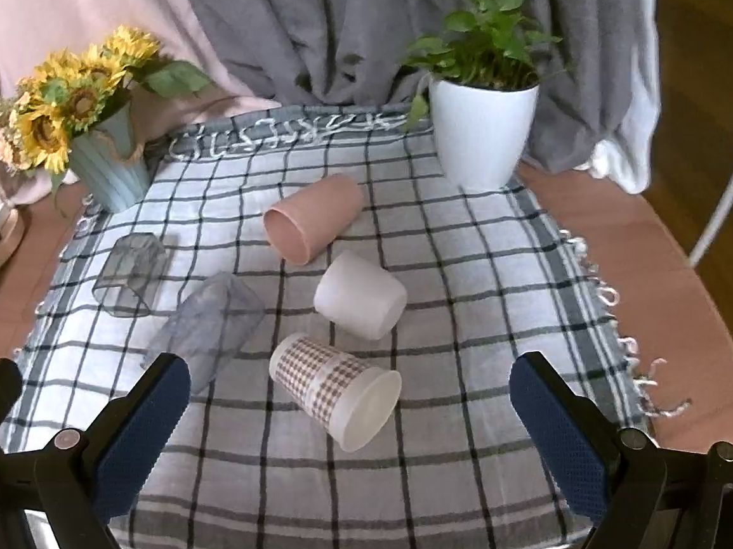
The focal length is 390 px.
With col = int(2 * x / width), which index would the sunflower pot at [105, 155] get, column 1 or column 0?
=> Column 0.
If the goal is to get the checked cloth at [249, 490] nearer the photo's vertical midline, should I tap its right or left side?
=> Left.
